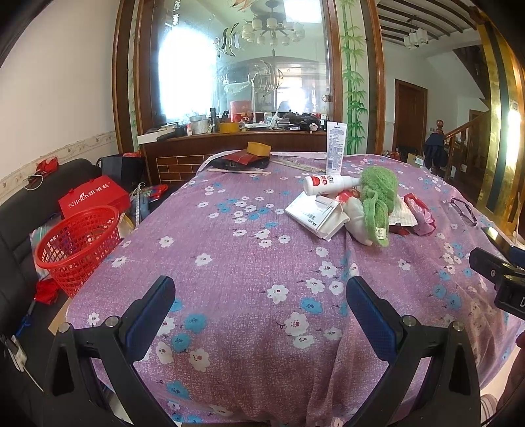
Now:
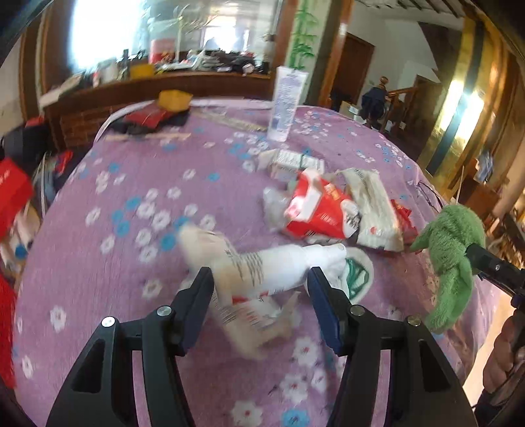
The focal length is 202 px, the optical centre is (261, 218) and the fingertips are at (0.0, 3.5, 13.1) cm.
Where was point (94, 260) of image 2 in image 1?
[202, 220]
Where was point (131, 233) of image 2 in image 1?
[231, 212]
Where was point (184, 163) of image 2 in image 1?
[267, 186]
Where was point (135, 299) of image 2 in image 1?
[227, 236]
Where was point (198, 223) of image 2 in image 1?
[274, 211]
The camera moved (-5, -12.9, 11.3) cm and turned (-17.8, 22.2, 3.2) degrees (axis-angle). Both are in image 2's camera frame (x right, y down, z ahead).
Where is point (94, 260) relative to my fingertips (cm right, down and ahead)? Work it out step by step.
In image 1: (202, 220)
Lens distortion: too large to triangulate
Depth ~ 15.6 cm
Right of the camera ~ -17.7 cm
Down from the camera ~ 4.4 cm
Offset = (right, down, depth) - fingertips = (-17.7, 4.4, 15.6) - (0.0, 3.5, 13.1) = (-17.7, 0.9, 2.5) cm
Between the fingers? no
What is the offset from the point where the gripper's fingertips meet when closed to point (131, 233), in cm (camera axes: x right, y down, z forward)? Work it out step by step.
In image 1: (231, 212)
Lens distortion: noticeable, but triangulation still works here
Corrected for the turn = (231, 212) rotated by (17.8, -22.2, -3.2) degrees = (133, 144)
Parallax in y = 144 - 233 = -89 px
Pixels from centre = 144 - 218 = -74 px
Depth = (focal length * move down - pixels from centre * move ahead) / parallax = (202 * (-12.9) - (-74) * 11.3) / (-89) = (-2605.8 - (-836.2)) / (-89) = -1769.6 / (-89) = 19.9 cm
Right of the camera ~ -15.0 cm
Down from the camera ~ 1.7 cm
Offset = (right, down, depth) - fingertips = (-15.0, 1.7, 19.9) - (0.0, 3.5, 13.1) = (-15.0, -1.8, 6.8) cm
Between the fingers? no
